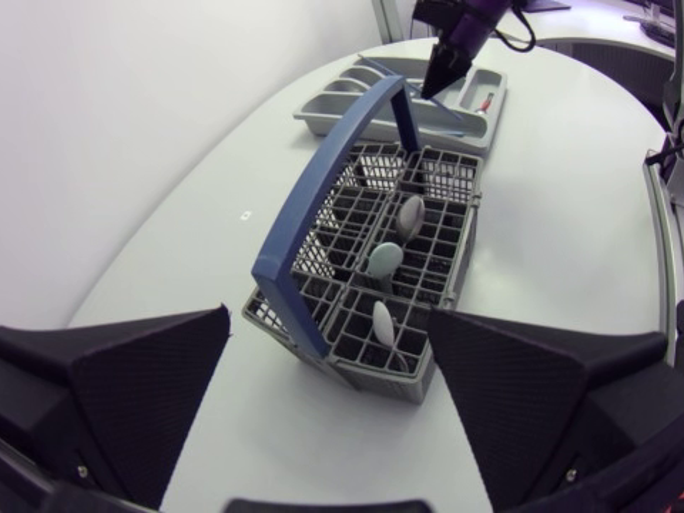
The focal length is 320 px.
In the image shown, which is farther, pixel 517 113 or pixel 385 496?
pixel 517 113

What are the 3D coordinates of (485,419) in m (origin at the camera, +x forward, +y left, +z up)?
(0.072, -0.038, -0.044)

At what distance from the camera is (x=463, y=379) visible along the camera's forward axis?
85mm

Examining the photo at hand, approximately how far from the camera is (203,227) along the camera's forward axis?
0.53m

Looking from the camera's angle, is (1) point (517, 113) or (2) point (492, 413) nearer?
(2) point (492, 413)

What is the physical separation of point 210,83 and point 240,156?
22.2 centimetres

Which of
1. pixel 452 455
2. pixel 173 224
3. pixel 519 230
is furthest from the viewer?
pixel 173 224

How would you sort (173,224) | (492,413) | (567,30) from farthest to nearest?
(567,30) → (173,224) → (492,413)

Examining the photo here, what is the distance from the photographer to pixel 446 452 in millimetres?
246

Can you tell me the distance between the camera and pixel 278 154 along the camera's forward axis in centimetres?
59.6

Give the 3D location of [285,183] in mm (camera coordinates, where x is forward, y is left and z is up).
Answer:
(533, 95, 124)

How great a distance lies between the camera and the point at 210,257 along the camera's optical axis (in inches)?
18.77

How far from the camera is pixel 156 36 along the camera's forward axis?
0.48 m

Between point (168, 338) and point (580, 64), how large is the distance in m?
0.96

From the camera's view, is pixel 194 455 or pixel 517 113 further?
pixel 517 113

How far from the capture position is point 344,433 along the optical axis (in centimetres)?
28.2

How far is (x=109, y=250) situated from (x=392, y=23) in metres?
1.00

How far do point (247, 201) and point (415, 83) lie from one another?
42.3 cm

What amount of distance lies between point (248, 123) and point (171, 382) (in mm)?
773

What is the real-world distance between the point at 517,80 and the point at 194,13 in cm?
75.3

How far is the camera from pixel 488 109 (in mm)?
514

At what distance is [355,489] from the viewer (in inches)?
9.65

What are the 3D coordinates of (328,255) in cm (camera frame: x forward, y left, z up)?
(26.4, 1.1, 0.1)
